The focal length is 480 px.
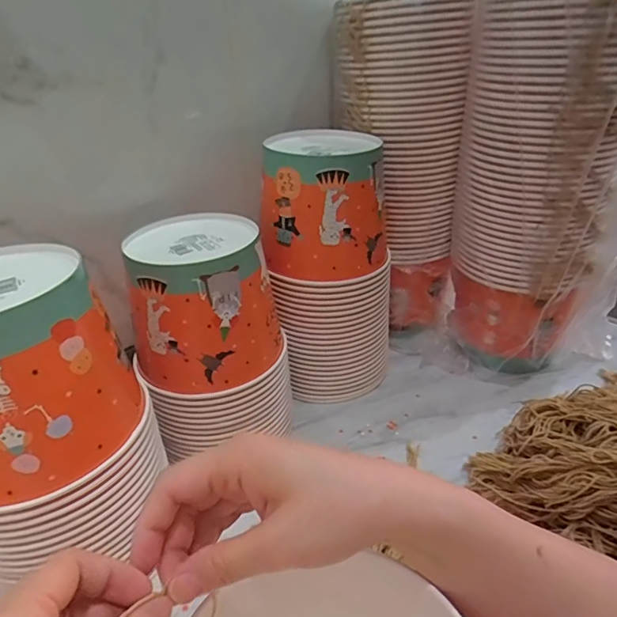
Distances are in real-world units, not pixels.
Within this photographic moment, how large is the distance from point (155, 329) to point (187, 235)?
4.18 inches

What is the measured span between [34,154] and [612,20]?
53.3 centimetres

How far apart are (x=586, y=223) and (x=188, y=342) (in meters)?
0.434

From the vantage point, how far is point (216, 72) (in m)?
0.553

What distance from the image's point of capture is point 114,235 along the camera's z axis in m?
0.524

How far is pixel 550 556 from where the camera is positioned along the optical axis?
0.270 metres

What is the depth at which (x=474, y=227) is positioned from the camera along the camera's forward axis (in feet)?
1.907

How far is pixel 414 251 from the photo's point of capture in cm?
62.8

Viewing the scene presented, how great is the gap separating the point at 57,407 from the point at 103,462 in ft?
0.203

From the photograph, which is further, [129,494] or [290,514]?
[129,494]

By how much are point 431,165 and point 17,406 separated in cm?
49.7

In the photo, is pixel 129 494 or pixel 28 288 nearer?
pixel 28 288

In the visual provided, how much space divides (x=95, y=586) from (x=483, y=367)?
0.538 m

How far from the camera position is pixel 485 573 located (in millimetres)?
259

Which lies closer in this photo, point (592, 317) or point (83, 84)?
point (83, 84)

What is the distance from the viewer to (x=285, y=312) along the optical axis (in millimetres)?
543

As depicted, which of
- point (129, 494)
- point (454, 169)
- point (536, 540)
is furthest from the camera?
point (454, 169)

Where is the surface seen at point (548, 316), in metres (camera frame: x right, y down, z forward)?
(0.288, 0.010, 0.580)

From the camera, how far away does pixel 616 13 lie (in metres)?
0.419

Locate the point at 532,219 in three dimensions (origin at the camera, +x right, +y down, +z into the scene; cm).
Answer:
(24.2, -9.6, 52.2)

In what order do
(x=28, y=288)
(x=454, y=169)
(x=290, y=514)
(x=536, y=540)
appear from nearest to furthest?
(x=290, y=514) < (x=536, y=540) < (x=28, y=288) < (x=454, y=169)

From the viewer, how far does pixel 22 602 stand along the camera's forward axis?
179 millimetres

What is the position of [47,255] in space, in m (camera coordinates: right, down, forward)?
(-0.202, -0.041, 0.373)
